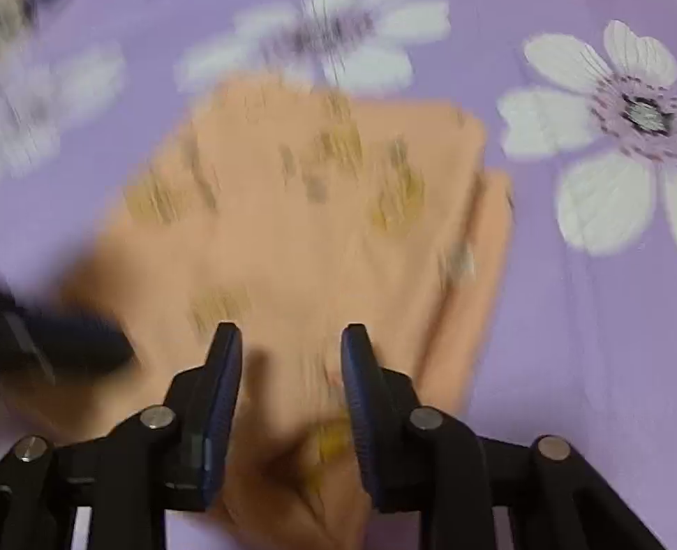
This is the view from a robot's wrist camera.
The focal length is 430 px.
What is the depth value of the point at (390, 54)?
Approximately 31.0 centimeters.
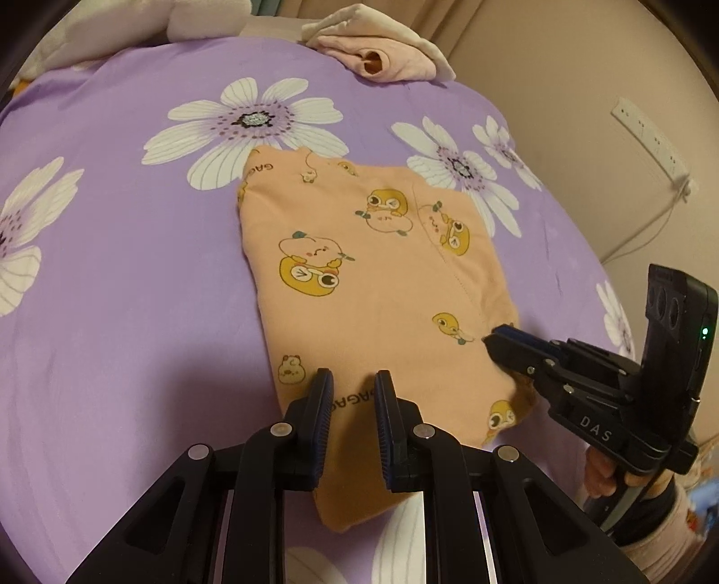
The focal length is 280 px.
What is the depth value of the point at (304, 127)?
Approximately 26.4 centimeters.
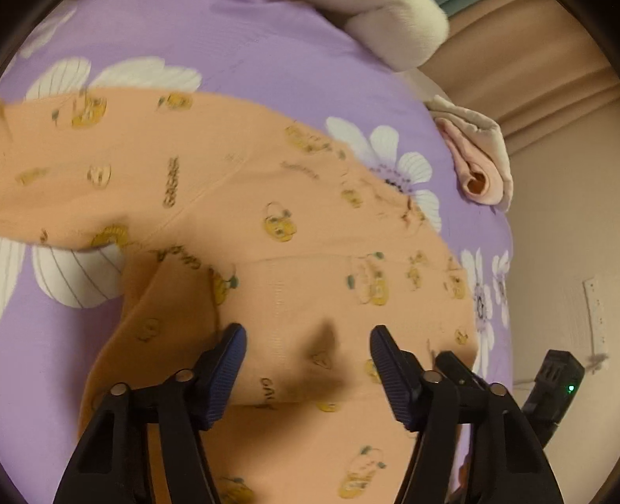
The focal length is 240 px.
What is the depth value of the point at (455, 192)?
Approximately 37.7 centimeters.
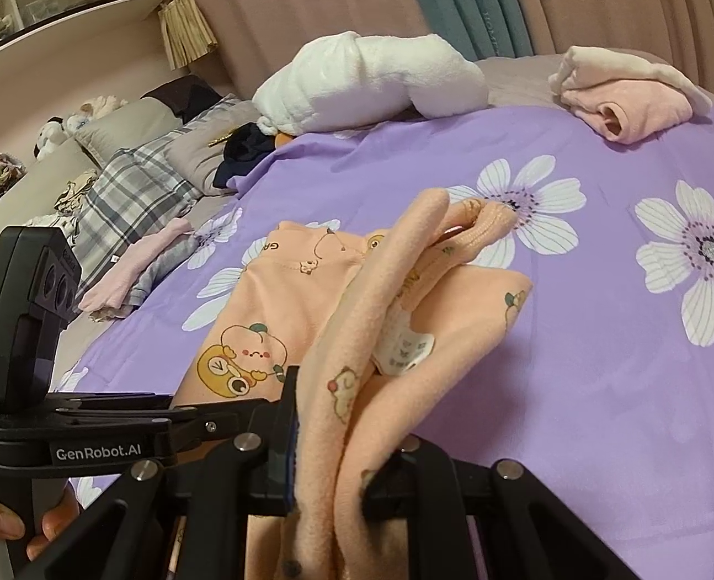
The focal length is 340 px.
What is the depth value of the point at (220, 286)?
Approximately 49.8 centimeters.
